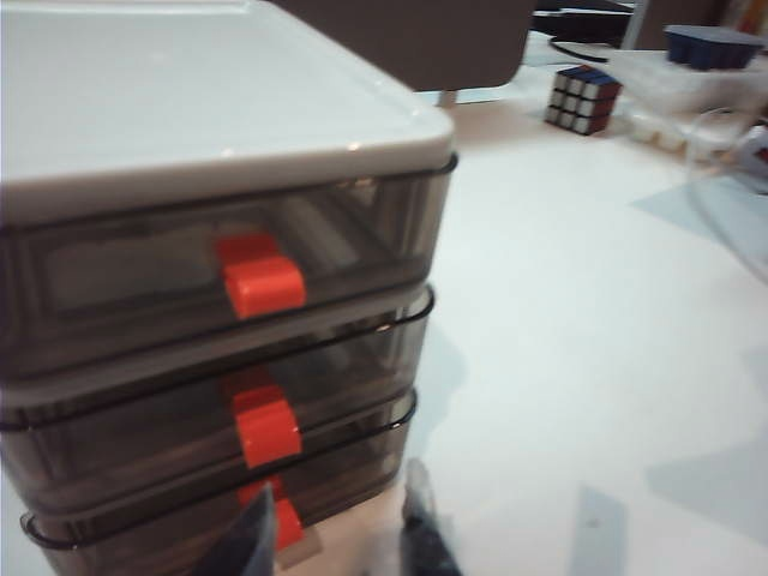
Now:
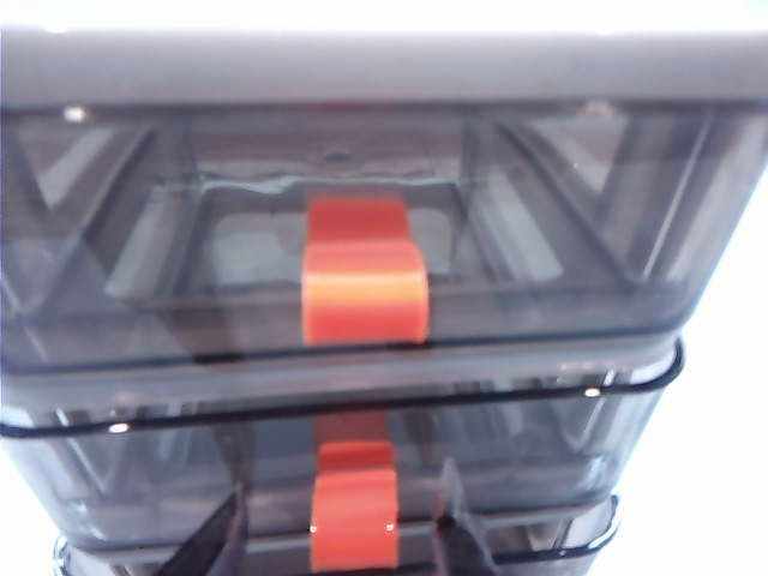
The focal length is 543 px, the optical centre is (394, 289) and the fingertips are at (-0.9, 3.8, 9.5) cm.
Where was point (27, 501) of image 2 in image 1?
out of view
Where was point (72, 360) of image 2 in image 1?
[76, 359]
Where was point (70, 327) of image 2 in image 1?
[76, 337]
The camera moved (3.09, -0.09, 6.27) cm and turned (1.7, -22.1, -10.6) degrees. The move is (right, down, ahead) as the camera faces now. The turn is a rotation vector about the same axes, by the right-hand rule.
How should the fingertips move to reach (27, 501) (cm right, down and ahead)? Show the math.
Match in image 1: out of view, so can't triangulate
Estimated depth ≈ 18.7 cm
Right of the camera = (x - centre x) * depth / focal length = (27 - 394) * 18.7 / 543 = -12.6 cm
Down from the camera = (y - centre y) * depth / focal length = (501 - 289) * 18.7 / 543 = 7.3 cm
Offset = (right, down, depth) - fingertips = (-12.6, 7.3, 18.7) - (-0.9, 3.8, 9.5) = (-11.7, 3.5, 9.2) cm
Is that point where the fingertips would close? no
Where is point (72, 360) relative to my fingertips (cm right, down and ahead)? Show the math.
Match in image 1: (76, 359)
Lens distortion: small
With the camera's turn undone = (76, 359) rotated by (-1.7, 22.1, 10.6) degrees = (306, 331)
Shift in x = 306 - 72 = 234 px
Pixels from centre = 306 - 394 = -88 px
Depth = (focal length * move right - pixels from centre * move ahead) / shift = (543 * 3.09 - (-88) * 6.27) / 234 = (1677.87 - (-551.76)) / 234 = 2229.63 / 234 = 9.5 cm
Right of the camera = (x - centre x) * depth / focal length = (72 - 394) * 9.5 / 543 = -5.6 cm
Down from the camera = (y - centre y) * depth / focal length = (360 - 289) * 9.5 / 543 = 1.2 cm
Offset = (right, down, depth) - fingertips = (-5.6, 1.2, 9.5) - (-0.9, 3.8, 9.5) = (-4.7, -2.6, 0.0) cm
Is that point where the fingertips would close? no
